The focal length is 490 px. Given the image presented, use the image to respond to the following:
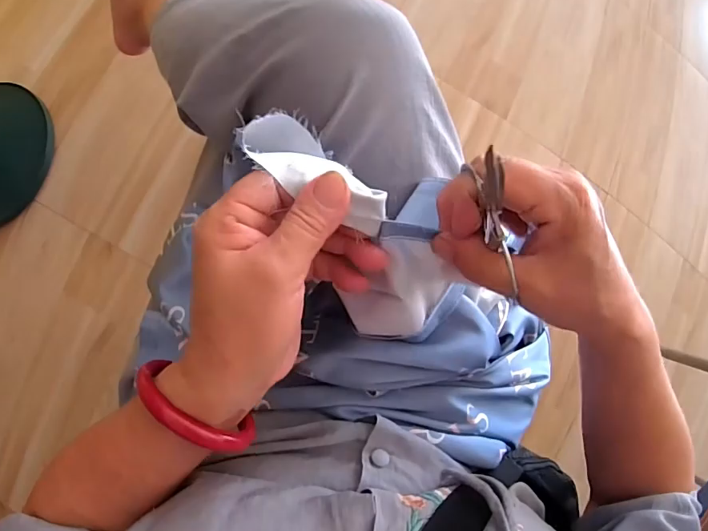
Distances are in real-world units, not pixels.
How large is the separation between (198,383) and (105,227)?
27.98 inches

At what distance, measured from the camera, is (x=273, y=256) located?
0.683ft

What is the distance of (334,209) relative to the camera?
22.1 cm

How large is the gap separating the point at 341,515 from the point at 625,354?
0.580ft

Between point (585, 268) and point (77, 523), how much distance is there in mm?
318

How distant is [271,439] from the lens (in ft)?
0.998

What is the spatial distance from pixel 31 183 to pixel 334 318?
0.769 meters

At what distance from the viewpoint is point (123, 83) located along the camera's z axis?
2.650 ft

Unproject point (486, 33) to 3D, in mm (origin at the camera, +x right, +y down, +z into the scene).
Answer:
(306, -516, 985)

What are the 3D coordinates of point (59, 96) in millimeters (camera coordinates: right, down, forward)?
(-572, -343, 801)

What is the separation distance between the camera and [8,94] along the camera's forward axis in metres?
0.764

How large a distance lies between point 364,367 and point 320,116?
157 mm

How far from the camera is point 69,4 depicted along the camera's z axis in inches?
32.35

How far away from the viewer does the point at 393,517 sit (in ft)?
0.781

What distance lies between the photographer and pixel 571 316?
22.4cm

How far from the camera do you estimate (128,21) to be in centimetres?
48.4

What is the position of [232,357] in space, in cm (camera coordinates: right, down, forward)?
(-5.4, 4.1, 21.1)
